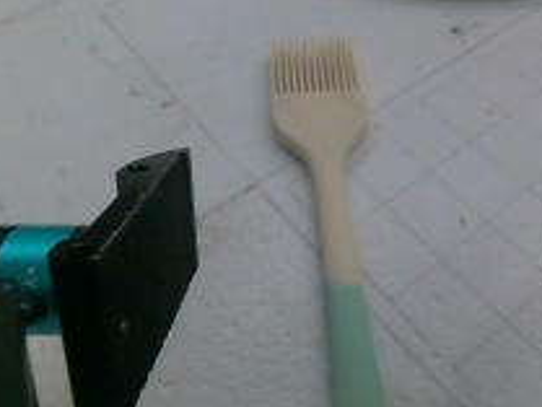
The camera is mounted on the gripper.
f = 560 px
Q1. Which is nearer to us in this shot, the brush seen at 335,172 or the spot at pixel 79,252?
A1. The nearer one is the spot at pixel 79,252.

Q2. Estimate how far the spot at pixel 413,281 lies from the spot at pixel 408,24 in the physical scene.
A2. About 11.3cm apart.

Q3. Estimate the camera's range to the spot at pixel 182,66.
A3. Maybe 20.8cm.

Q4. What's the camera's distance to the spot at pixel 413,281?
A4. Somewhere near 15.4cm.

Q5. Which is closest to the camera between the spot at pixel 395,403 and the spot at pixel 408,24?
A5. The spot at pixel 395,403 is in front.

